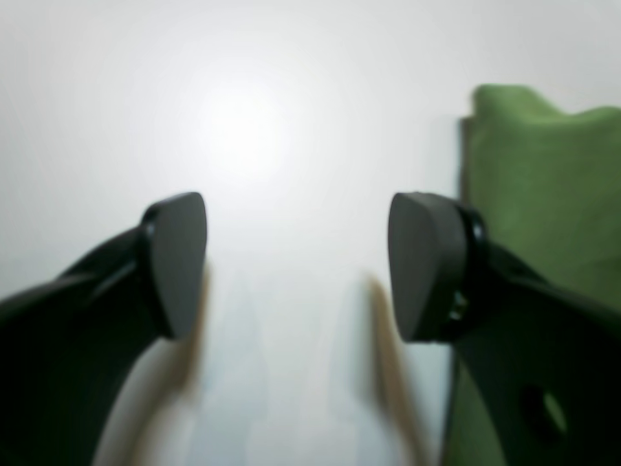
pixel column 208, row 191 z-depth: 14 centimetres.
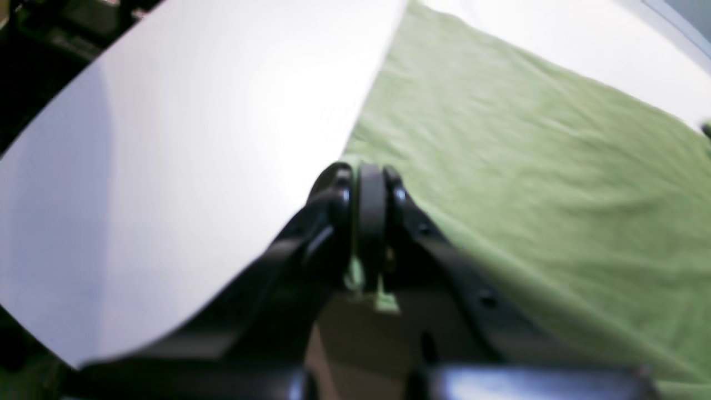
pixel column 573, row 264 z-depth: 28 centimetres.
